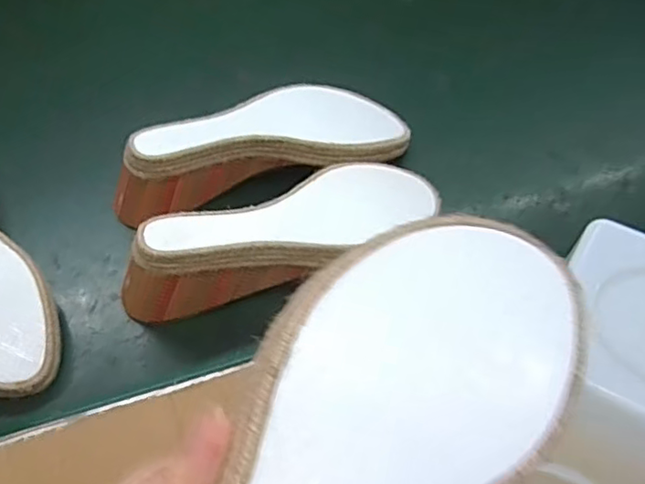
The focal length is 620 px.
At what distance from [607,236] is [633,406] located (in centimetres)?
9.1

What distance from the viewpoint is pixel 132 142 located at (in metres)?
0.467

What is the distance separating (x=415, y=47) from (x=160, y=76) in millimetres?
269

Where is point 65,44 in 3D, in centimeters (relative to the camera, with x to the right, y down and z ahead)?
(-28.4, -21.9, 66.0)

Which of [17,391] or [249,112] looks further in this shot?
[249,112]

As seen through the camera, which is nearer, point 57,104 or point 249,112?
point 249,112

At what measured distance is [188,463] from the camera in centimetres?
18.5

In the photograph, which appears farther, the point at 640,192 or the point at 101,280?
the point at 640,192

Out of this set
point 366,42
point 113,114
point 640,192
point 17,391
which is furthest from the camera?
point 366,42

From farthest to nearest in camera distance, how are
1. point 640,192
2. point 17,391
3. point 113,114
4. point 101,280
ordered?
1. point 113,114
2. point 640,192
3. point 101,280
4. point 17,391

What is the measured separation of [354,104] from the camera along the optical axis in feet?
1.815

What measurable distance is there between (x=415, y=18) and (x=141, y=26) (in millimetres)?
301

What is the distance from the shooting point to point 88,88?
2.049ft

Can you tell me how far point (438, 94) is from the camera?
2.071 ft

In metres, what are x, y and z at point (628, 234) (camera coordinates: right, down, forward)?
(0.159, -0.004, 0.356)

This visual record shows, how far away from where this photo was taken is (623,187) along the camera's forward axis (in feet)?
1.800

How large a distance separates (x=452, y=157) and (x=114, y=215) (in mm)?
295

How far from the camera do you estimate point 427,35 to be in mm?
688

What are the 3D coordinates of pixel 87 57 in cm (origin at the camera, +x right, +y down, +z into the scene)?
(-25.5, -20.0, 65.1)

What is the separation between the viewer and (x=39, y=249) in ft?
1.587

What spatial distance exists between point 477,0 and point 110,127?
43.4 centimetres

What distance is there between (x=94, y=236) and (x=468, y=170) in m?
0.319

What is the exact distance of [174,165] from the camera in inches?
18.71
